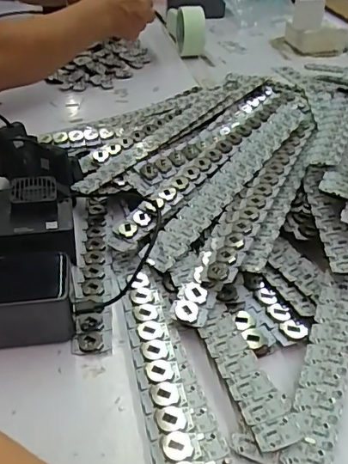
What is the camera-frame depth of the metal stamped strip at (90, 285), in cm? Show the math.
Edges: (94, 197), (92, 354)
Physical size across the line of sight ~ 13.9 cm
Size in the image = sqrt((94 - 92)**2 + (354 - 197)**2) = 157 px
Focal length ~ 480 px
Distance = focal length * physical size / size in the image = 480 * 13.9 / 157 = 42.5 cm
